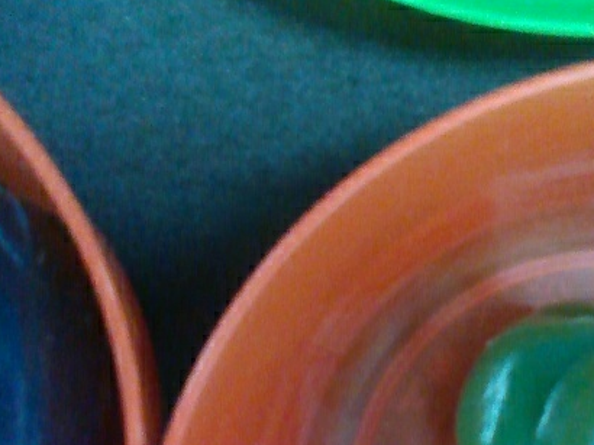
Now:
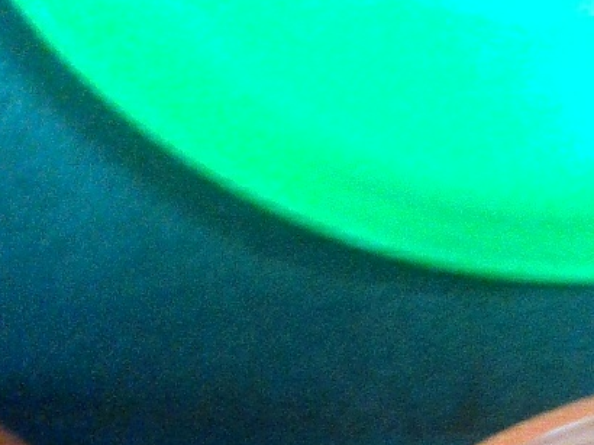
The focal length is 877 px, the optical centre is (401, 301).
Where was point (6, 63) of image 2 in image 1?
out of view
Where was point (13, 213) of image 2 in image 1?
out of view
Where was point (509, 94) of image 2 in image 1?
out of view
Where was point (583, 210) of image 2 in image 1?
out of view
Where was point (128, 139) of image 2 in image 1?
out of view
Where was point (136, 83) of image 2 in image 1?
out of view
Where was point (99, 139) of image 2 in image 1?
out of view
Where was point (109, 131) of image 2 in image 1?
out of view
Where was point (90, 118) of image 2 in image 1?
out of view
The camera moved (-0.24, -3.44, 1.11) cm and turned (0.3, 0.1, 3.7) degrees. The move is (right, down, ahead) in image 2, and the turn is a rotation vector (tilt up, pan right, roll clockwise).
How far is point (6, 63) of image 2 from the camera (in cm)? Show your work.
Match in image 1: out of view, so can't triangulate
Depth by eye ~ 13.1 cm
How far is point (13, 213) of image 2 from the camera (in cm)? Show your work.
Match in image 1: out of view, so can't triangulate
Depth by eye ~ 13.1 cm
